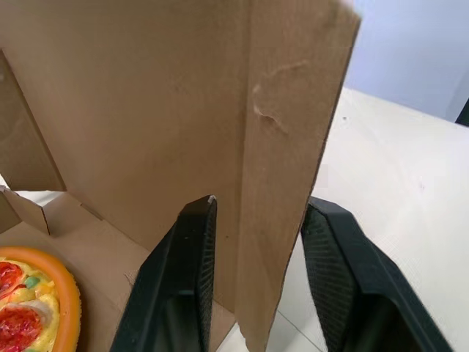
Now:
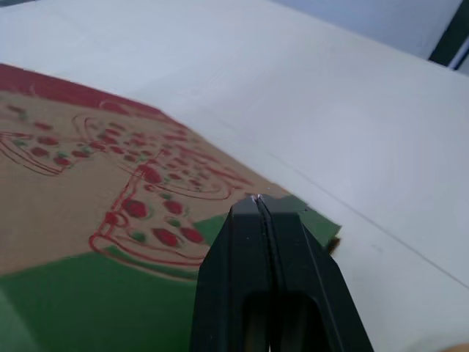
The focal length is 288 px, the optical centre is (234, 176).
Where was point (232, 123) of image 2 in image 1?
hidden
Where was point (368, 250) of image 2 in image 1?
out of view
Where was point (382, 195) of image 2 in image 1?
out of view
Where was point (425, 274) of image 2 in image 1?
out of view
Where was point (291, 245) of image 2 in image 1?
on the gripper
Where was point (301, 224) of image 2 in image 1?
on the gripper
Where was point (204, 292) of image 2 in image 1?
on the gripper
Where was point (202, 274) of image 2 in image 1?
on the gripper
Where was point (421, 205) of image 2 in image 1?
out of view
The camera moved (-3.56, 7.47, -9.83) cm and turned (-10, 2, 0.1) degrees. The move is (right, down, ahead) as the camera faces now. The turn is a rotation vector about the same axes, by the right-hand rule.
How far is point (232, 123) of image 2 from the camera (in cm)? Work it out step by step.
Match in image 1: hidden, so can't triangulate
Depth ~ 36.8 cm
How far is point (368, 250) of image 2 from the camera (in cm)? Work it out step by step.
Match in image 1: out of view, so can't triangulate
Depth ~ 25.9 cm
